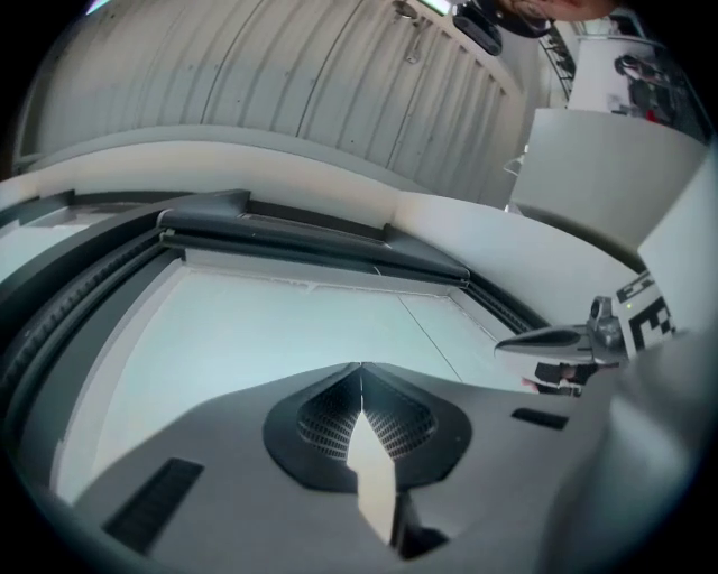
[request] What's the z-distance of the bar near (314, 234) from the camera, in millimeters?
[reply] 315
[request] Work out how far point (283, 239) is from the camera's viewpoint. Report lengths in millimeters.
[reply] 280
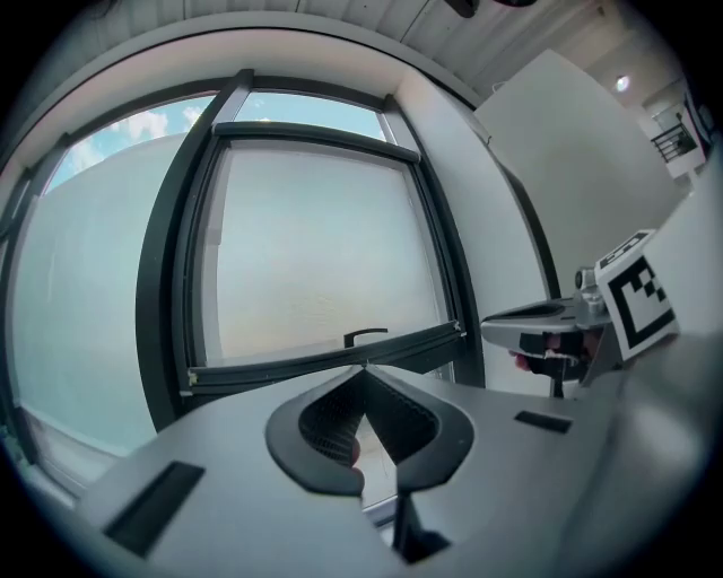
[request] What's the z-distance of point (260, 146) from the camera, in millimeters?
[reply] 460
[request] Work out how far point (489, 333) is from the camera's viewpoint. Report lengths in millimeters.
[reply] 194
